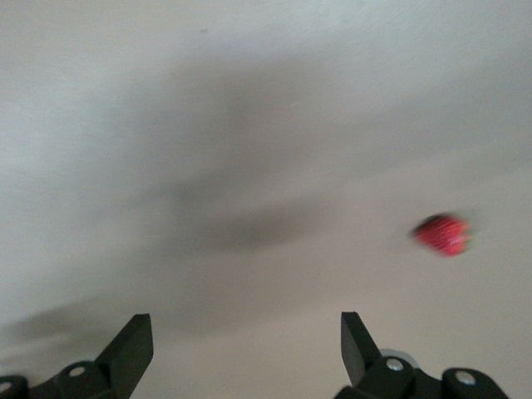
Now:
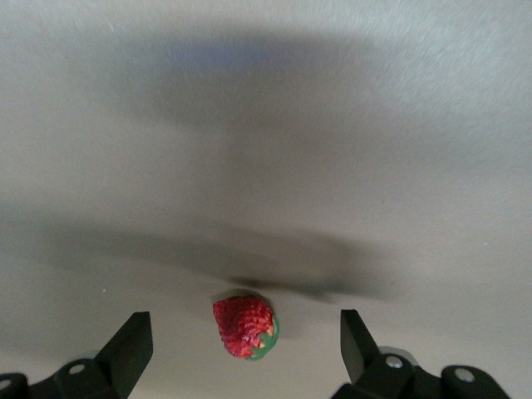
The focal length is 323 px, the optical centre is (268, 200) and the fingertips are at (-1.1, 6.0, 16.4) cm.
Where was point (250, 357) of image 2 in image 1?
[460, 251]
